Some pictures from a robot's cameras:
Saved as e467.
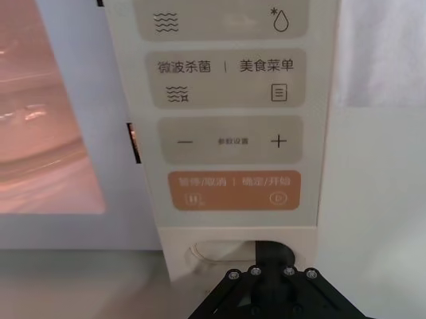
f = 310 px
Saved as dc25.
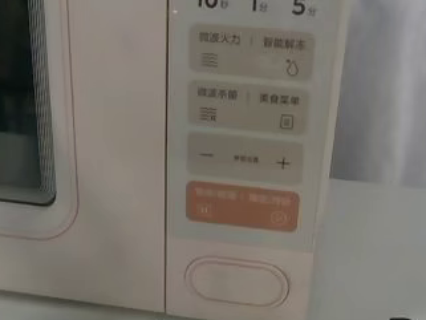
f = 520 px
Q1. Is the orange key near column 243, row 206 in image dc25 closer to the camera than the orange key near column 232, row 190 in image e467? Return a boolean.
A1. false

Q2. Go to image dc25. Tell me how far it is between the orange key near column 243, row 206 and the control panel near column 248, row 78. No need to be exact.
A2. approx. 7 cm

